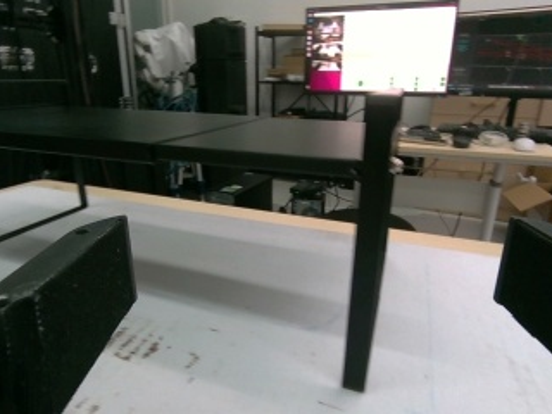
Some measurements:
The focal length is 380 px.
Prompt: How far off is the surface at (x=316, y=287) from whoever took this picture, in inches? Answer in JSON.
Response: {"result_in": 14.0}

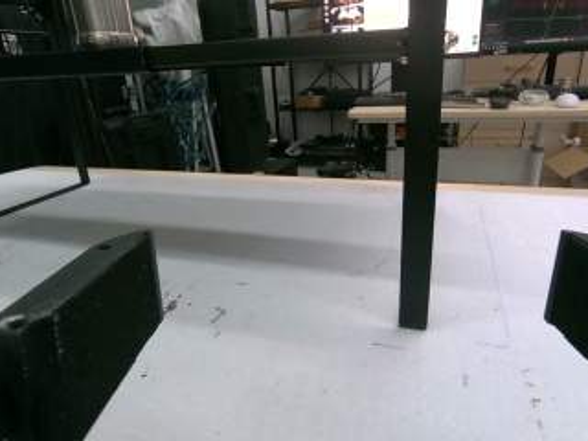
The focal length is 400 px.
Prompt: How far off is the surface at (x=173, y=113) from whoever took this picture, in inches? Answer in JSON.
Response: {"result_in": 90.4}

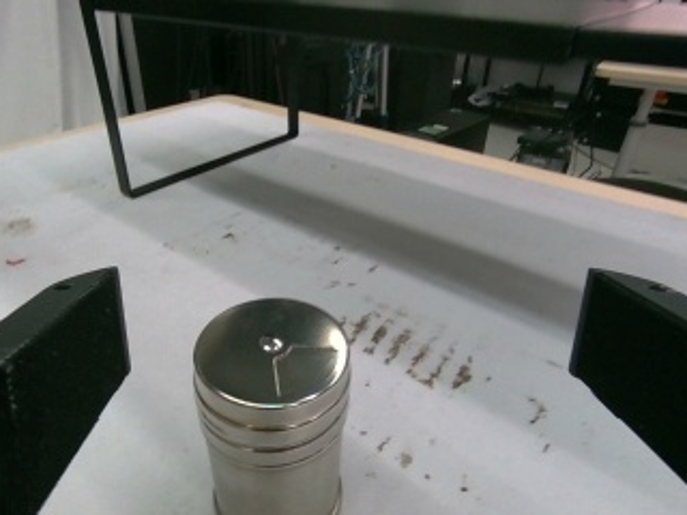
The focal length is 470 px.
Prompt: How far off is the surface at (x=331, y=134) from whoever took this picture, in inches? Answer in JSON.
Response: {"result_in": 20.6}

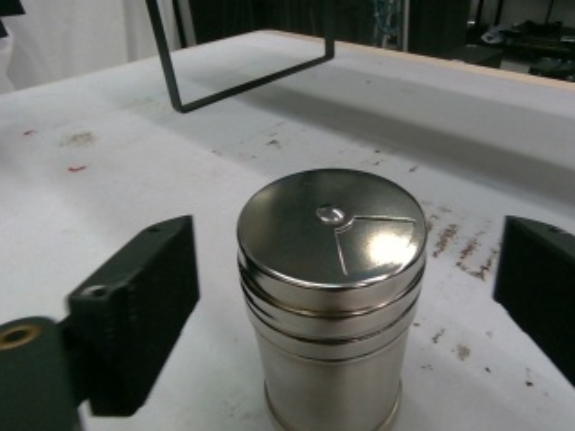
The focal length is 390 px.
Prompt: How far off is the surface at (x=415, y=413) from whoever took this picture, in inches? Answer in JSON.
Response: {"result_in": 4.9}

